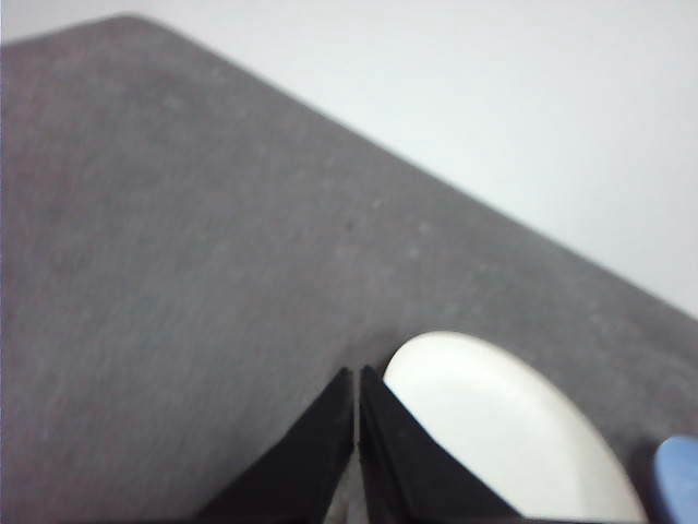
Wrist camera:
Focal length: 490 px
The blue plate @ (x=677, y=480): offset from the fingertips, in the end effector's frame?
Right 26.9 centimeters, down 24.8 centimeters, forward 22.2 centimeters
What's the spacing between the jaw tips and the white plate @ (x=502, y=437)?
Approximately 27.3 centimeters
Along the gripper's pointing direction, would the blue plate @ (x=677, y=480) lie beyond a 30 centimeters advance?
No
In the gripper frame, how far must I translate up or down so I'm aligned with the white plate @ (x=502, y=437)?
Down 17.2 centimeters
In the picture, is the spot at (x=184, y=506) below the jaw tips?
Yes
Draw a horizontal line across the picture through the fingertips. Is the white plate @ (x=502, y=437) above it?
No
